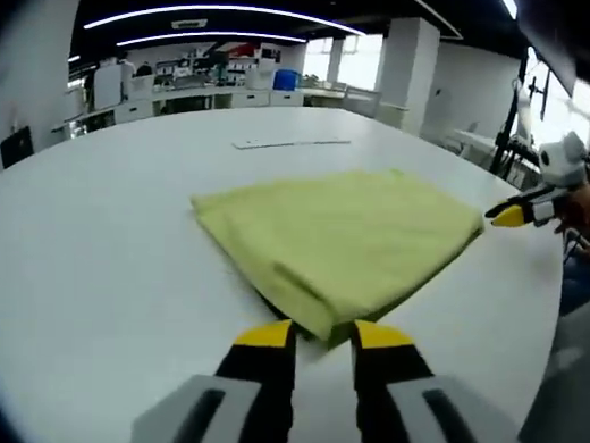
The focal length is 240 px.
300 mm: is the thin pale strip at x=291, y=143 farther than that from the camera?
yes

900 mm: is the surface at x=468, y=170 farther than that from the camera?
no

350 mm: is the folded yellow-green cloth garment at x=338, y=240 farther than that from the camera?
no

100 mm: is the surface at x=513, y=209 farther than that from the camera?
yes

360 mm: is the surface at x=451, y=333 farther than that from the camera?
no

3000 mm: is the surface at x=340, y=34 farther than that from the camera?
yes

